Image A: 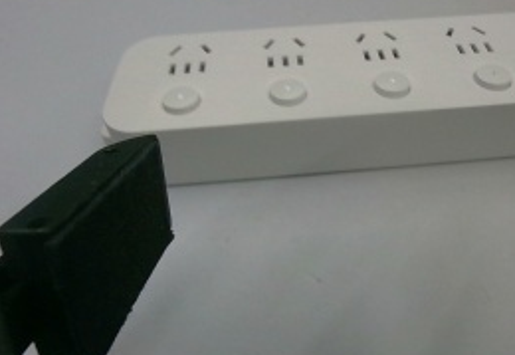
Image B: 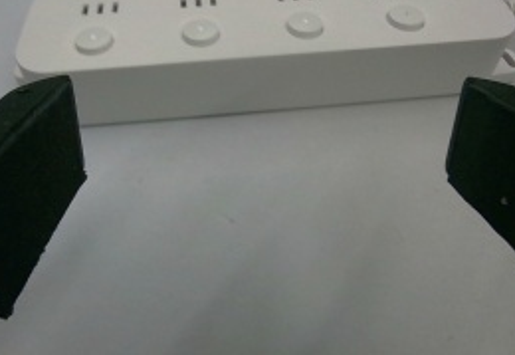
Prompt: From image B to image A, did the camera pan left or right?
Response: left

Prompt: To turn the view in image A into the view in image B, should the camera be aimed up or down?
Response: down

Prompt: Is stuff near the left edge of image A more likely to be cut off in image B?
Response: yes

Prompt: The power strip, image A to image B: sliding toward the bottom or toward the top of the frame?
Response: toward the top

